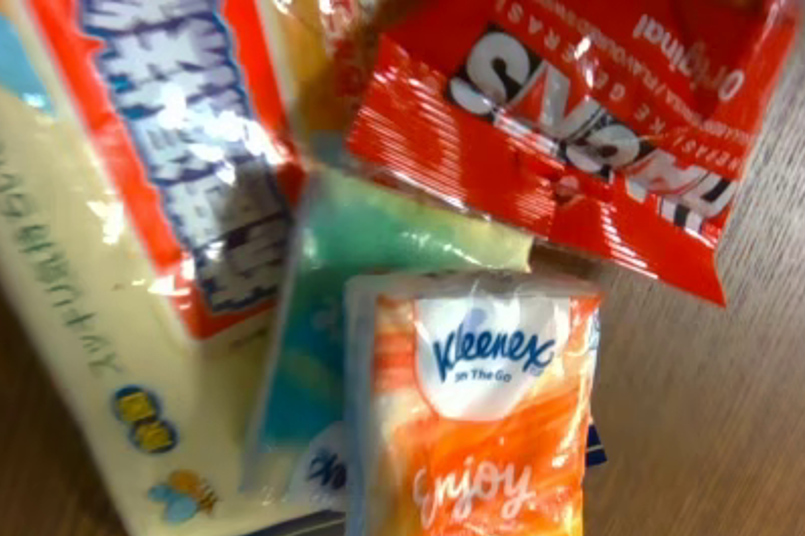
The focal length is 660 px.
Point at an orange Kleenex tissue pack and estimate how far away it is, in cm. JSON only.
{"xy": [472, 342], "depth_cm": 12.6}
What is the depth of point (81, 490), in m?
0.20
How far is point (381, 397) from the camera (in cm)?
12.5
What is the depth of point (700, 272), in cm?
18.1
